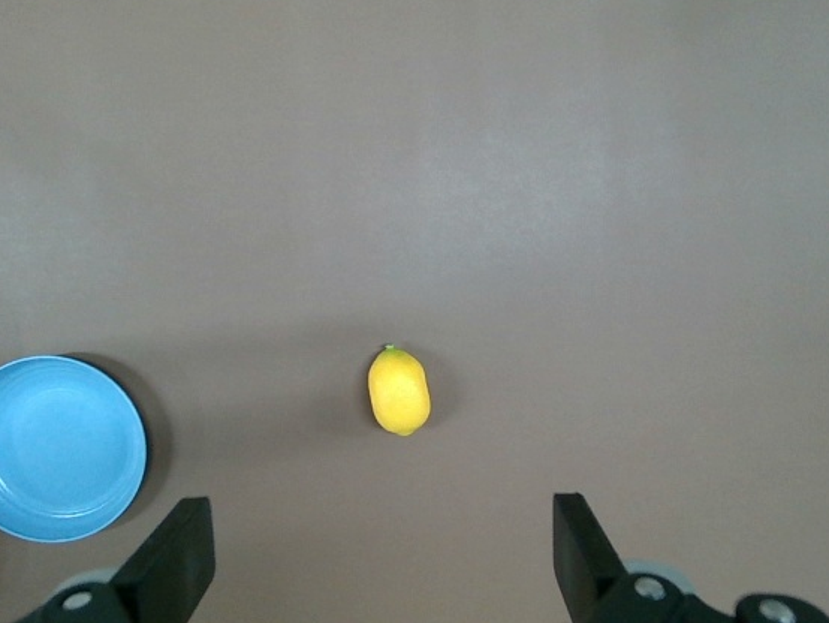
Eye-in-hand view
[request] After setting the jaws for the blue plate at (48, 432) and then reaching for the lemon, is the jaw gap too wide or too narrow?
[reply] too wide
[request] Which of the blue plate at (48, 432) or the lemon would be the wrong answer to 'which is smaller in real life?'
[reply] the blue plate
